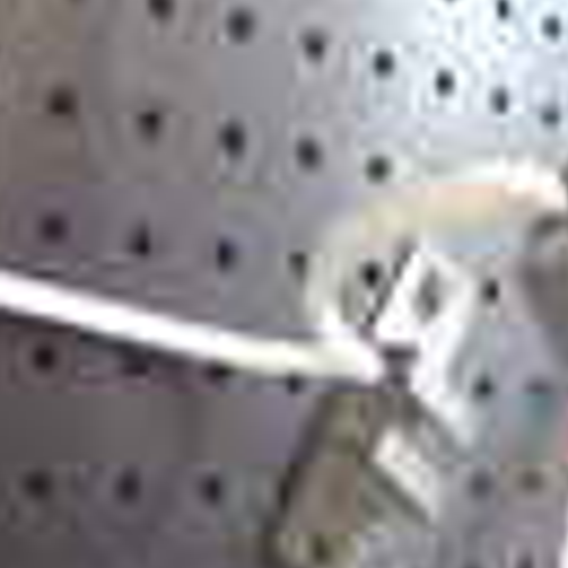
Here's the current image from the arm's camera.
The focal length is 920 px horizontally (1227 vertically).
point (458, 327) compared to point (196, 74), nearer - Point (196, 74).
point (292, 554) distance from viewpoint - 261 millimetres.
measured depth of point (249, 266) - 258 millimetres.
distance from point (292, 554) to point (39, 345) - 85 millimetres.
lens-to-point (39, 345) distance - 239 millimetres.
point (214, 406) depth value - 253 millimetres.
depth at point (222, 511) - 255 millimetres.
